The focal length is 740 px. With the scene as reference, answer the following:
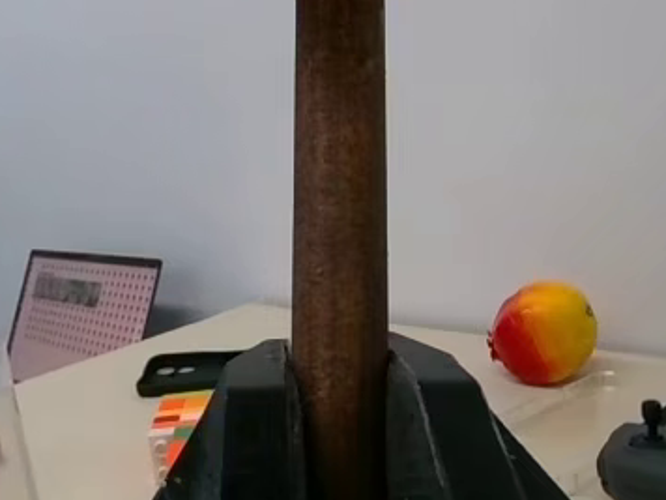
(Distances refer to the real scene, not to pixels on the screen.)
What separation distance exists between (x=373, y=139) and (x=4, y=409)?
27.9 centimetres

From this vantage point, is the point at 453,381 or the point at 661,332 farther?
the point at 661,332

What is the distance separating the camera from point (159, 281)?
37.24 inches

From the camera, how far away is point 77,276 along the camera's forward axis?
999 mm

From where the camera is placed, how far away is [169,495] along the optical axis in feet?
0.22

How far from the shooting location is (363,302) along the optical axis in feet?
0.29

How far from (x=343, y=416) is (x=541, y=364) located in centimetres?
44.9

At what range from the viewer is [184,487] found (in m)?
0.07

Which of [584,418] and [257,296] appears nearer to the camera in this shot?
[584,418]

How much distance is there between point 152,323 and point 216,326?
25.7 centimetres

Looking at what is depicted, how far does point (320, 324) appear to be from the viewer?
86 mm

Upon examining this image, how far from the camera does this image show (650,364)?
53.3 centimetres

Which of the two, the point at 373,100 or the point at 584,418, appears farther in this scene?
the point at 584,418

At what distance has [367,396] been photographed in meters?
0.09

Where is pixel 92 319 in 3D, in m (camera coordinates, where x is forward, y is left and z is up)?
(0.946, 0.320, -0.092)

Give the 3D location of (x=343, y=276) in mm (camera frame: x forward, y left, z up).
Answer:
(88, -1, -3)

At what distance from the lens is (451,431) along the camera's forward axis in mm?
71

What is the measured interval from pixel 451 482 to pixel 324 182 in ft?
0.13

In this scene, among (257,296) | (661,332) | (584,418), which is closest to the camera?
(584,418)

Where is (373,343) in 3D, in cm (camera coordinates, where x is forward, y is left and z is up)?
(8.7, -0.5, -1.1)

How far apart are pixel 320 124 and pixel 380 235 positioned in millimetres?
16

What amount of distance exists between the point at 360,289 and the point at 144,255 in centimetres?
90.1

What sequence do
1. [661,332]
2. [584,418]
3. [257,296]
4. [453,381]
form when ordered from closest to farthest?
[453,381], [584,418], [661,332], [257,296]
